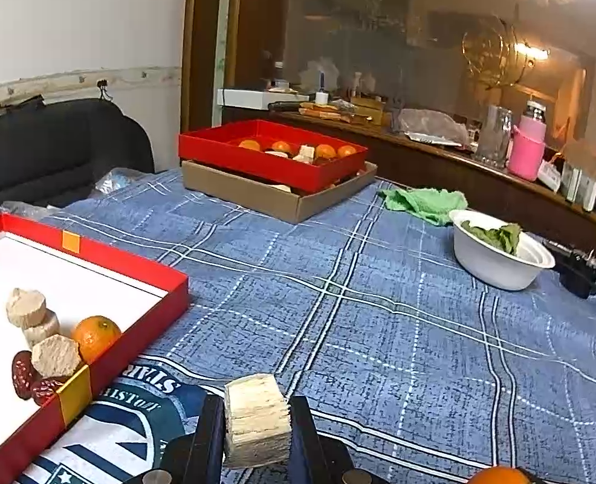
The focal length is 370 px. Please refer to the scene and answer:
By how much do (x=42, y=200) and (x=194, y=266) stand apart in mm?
965

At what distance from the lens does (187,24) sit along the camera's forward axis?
1258 millimetres

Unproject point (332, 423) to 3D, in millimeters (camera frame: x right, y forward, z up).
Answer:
(22, 195, -102)

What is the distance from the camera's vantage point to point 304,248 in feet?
1.27

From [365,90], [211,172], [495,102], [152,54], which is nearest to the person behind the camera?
[211,172]

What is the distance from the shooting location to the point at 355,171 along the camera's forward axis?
0.63 metres

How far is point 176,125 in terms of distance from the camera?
1.64 meters

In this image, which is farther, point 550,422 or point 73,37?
point 73,37

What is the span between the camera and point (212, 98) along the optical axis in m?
1.46

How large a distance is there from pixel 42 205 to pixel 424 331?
1146 millimetres

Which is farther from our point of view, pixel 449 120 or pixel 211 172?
pixel 449 120

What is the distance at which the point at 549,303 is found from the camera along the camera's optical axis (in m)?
0.39

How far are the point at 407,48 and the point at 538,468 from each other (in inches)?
43.73

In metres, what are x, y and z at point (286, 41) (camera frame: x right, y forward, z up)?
(-0.017, 1.280, 0.774)

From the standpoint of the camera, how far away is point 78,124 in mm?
1071

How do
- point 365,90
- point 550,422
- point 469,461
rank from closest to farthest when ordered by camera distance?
point 469,461 < point 550,422 < point 365,90

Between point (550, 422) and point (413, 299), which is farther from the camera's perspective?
point (413, 299)

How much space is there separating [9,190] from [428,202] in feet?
3.68

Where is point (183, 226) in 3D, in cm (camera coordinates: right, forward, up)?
(-12.7, 40.5, 2.0)

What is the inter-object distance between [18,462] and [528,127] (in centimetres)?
97.5

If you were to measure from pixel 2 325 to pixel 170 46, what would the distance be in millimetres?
1657

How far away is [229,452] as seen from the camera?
92mm

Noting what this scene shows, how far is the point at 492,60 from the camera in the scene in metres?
0.84
